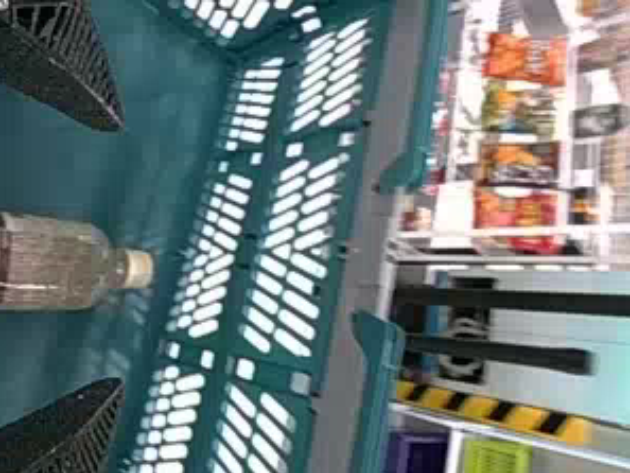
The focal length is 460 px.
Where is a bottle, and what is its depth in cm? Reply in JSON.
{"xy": [54, 272], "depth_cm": 29.3}
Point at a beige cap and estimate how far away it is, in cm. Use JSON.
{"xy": [138, 268], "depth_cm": 35.8}
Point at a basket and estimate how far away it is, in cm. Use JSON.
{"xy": [257, 359], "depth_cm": 32.0}
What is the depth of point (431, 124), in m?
0.29
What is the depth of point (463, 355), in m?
1.50
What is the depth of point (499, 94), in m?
1.34
